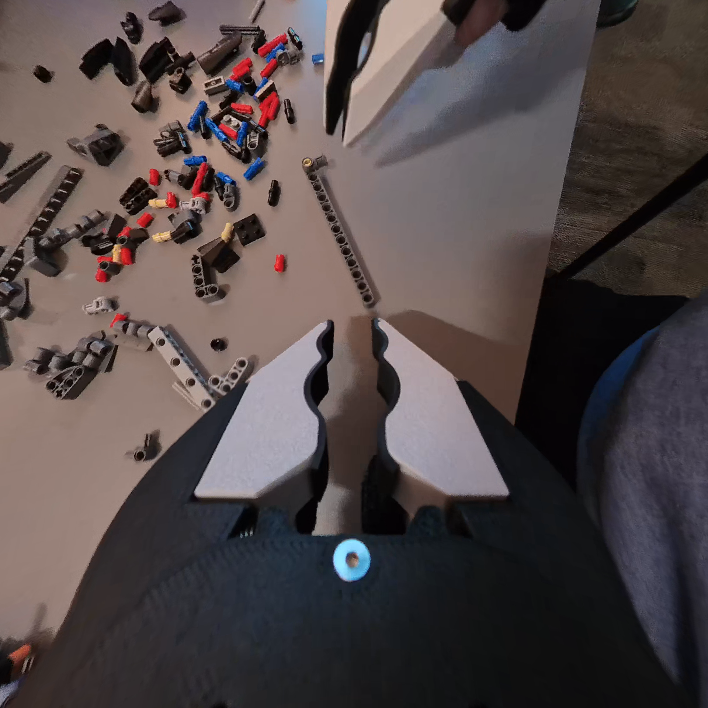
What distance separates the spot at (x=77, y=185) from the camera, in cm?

21.5

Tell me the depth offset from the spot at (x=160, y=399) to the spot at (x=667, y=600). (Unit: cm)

-5.0

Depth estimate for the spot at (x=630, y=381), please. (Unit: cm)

14.9

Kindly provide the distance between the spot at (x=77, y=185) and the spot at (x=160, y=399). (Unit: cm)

17.6

